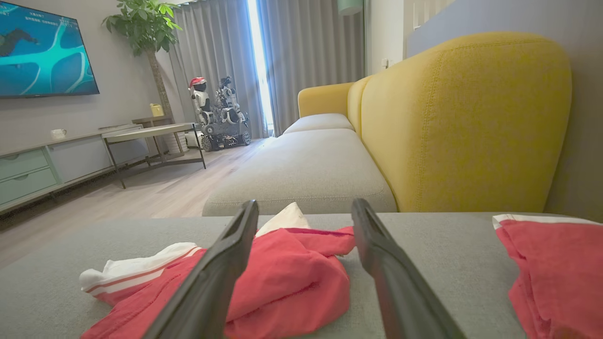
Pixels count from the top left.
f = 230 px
Prompt: What is the depth value of the garment at (291, 277)?
[A] 8.2 in
[B] 15.1 in
Response: [A]

Prompt: Say the depth of the red cloth at (551, 268).
[A] 7.6 in
[B] 33.1 in
[C] 15.8 in
Response: [A]

Prompt: Is the camera closer to point (454, 170) than to point (295, 56)?
[A] No
[B] Yes
Response: [B]

Prompt: Distance from camera: which is greater, point (522, 129) or point (461, 209)?
[A] point (461, 209)
[B] point (522, 129)
Response: [A]

Prompt: The garment at (291, 277) and the red cloth at (551, 268): distance?
[A] 17.9 in
[B] 9.0 in
Response: [B]

